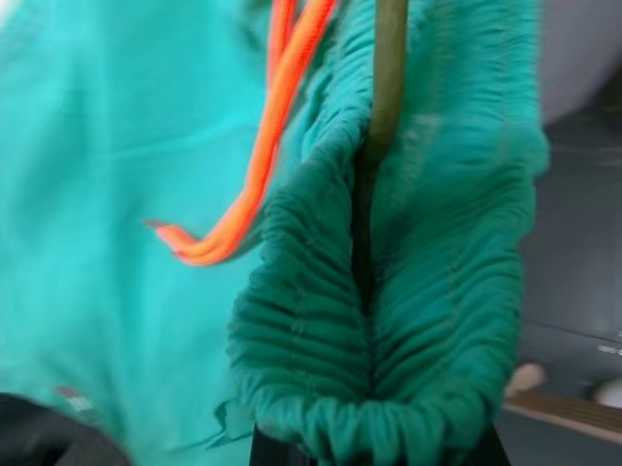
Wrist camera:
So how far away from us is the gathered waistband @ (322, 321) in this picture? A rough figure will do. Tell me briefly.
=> Close to 72 millimetres.
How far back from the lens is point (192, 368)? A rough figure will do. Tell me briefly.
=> It's 150 millimetres away.
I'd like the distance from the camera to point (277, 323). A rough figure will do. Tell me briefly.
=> 69 millimetres from the camera.
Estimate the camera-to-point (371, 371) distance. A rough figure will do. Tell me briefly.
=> 74 millimetres.
